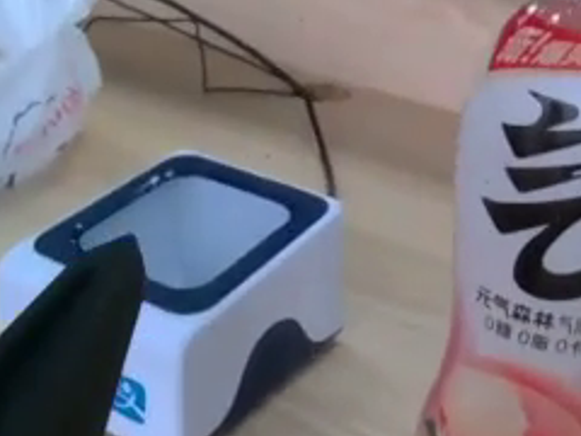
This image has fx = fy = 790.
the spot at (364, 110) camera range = 654 millimetres
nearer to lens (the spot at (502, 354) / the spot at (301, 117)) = the spot at (502, 354)
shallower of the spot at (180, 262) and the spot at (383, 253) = the spot at (180, 262)
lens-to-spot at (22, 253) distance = 318 millimetres
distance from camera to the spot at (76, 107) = 510 millimetres
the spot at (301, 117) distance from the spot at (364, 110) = 56 millimetres
